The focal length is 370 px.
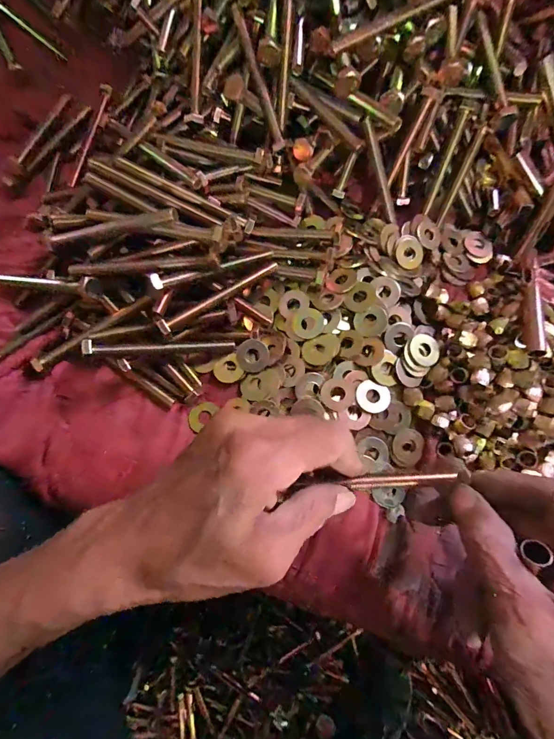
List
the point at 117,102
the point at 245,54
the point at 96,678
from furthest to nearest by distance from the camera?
the point at 96,678, the point at 117,102, the point at 245,54

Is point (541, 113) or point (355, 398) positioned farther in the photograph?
point (541, 113)

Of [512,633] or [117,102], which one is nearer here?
[512,633]

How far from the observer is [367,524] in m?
0.262

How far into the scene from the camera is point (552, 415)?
0.852 feet

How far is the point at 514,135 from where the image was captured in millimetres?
317

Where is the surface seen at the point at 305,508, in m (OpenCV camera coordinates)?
(0.014, 0.068, 0.180)

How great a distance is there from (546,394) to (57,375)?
0.357 meters

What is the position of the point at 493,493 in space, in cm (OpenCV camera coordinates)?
(11.8, 6.8, 20.3)

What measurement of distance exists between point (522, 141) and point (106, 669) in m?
0.825

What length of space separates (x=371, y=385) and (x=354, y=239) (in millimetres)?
126

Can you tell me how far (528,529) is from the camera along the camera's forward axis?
18.7 cm

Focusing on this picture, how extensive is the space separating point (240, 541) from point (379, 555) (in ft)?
0.474

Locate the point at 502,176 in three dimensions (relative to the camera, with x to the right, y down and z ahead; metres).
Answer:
(0.193, -0.164, 0.323)

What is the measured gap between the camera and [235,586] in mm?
156

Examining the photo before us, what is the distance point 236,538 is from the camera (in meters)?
0.153

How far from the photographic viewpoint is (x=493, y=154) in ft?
1.058

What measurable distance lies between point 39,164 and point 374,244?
0.304 meters

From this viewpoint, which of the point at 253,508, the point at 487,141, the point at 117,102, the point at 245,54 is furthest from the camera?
the point at 117,102

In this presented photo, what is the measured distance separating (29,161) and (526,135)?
0.423 metres

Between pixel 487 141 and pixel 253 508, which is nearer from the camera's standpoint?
pixel 253 508

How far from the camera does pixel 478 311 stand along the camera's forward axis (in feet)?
0.960

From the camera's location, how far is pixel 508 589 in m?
0.163
